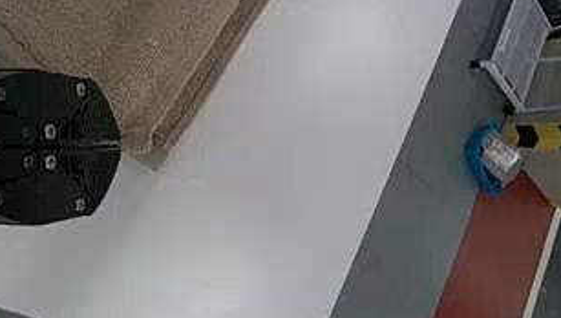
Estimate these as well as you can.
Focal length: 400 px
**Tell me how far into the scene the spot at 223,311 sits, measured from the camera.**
33 centimeters.

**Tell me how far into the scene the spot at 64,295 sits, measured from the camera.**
25 centimeters.

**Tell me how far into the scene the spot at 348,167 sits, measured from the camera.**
40 centimeters.

